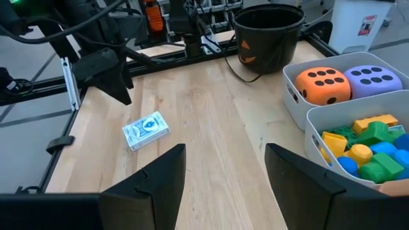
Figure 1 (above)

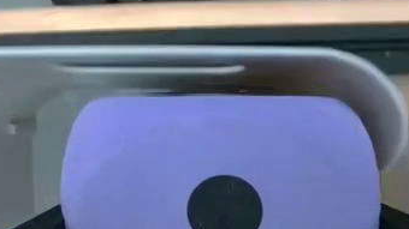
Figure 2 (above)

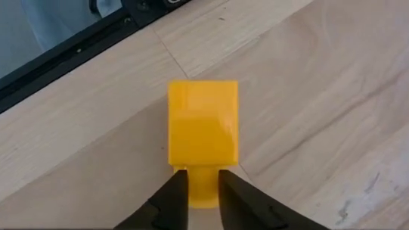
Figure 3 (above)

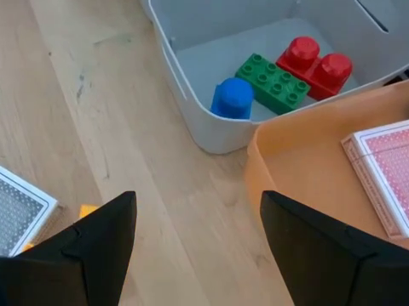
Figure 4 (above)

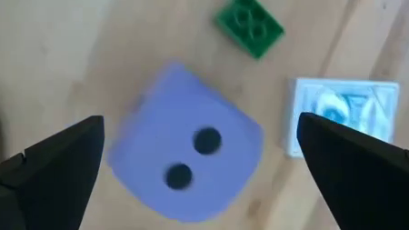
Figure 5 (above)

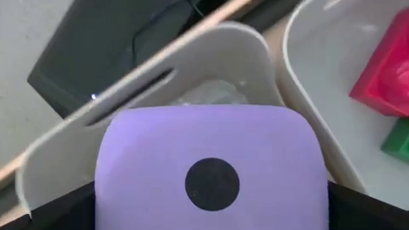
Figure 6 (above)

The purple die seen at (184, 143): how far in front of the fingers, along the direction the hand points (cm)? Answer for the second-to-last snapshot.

About 5.2cm along the axis.

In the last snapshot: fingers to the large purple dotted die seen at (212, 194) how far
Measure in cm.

About 2.3cm from the large purple dotted die seen at (212, 194).

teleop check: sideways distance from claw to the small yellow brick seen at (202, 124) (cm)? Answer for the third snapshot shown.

Approximately 0.1cm left.

